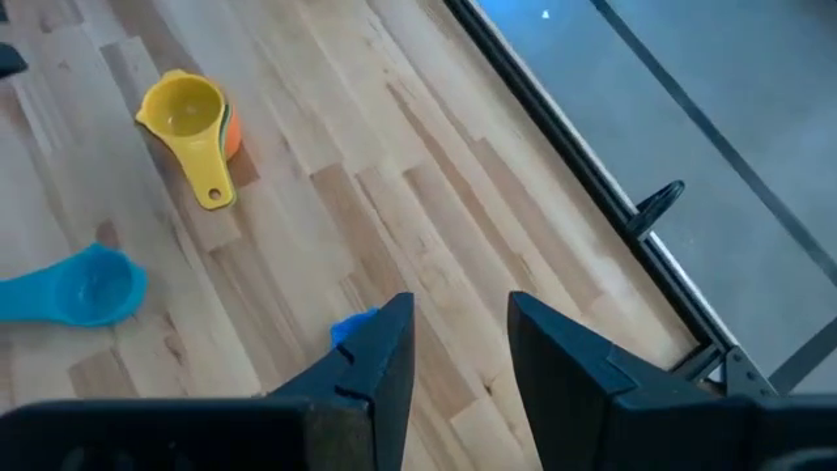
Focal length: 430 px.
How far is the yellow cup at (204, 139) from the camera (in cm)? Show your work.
Physical size: about 11.4 cm
Opposite edges: (159, 79), (229, 173)
Size in pixels = sqrt((229 - 159)^2 + (173 - 79)^2) = 117 px
Depth = focal length * physical size / size in pixels = 430 * 11.4 / 117 = 41.9 cm
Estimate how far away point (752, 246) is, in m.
1.536
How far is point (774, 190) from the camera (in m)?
1.643
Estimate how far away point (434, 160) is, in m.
0.490
